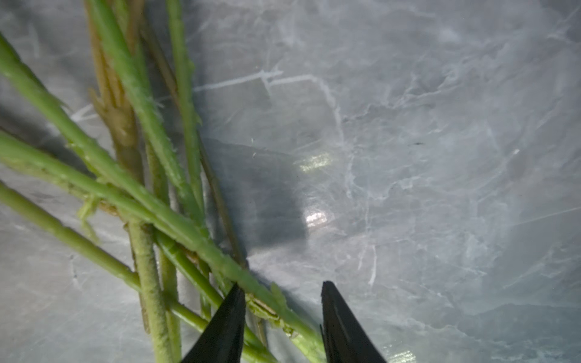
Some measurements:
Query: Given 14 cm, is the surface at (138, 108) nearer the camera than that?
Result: Yes.
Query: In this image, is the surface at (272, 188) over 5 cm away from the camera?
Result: Yes.
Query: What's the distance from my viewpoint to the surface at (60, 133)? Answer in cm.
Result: Approx. 8.5 cm.
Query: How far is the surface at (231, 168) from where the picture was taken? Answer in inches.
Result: Approx. 3.9 in.
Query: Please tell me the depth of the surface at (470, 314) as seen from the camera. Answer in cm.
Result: Approx. 14.6 cm.
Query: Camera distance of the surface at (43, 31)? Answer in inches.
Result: Approx. 3.0 in.
